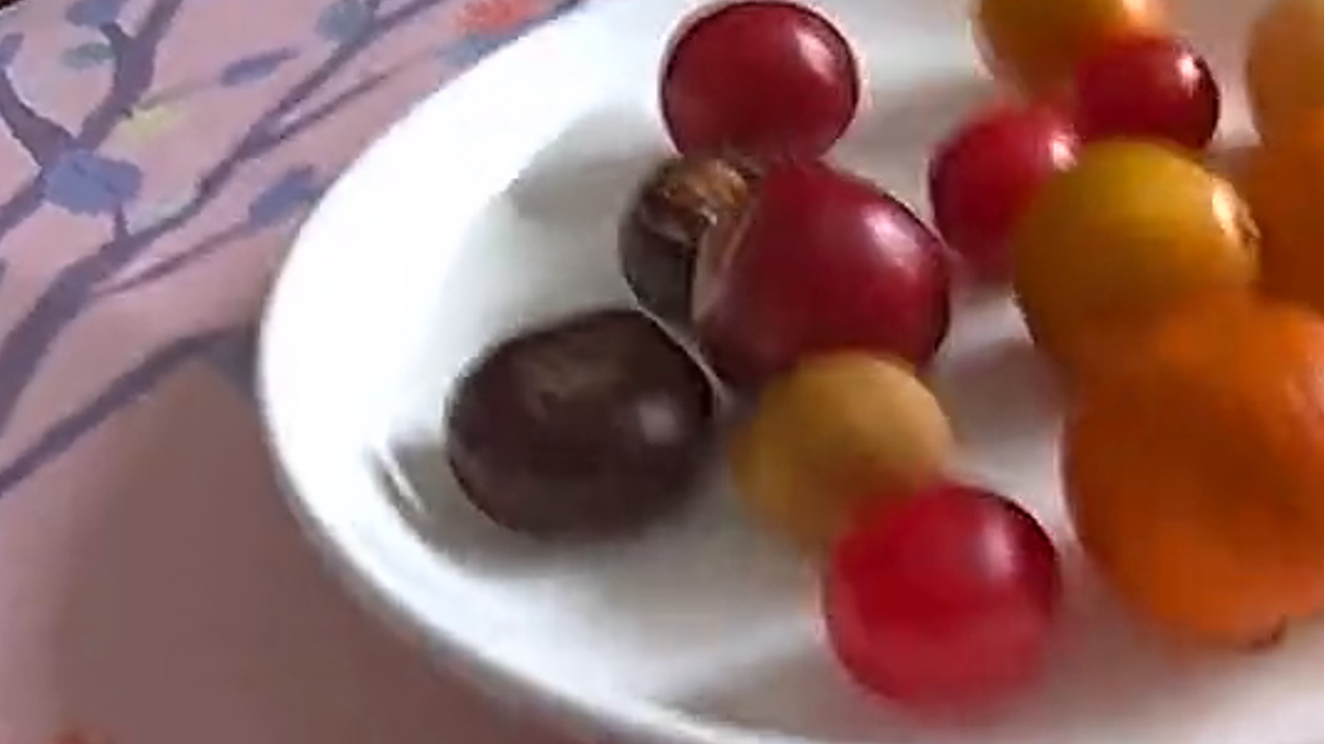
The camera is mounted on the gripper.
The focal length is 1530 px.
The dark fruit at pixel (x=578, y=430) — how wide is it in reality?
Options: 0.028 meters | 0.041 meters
0.041 meters

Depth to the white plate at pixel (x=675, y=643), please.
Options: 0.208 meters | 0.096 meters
0.208 meters

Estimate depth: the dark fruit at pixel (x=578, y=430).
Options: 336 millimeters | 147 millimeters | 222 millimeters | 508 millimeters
222 millimeters

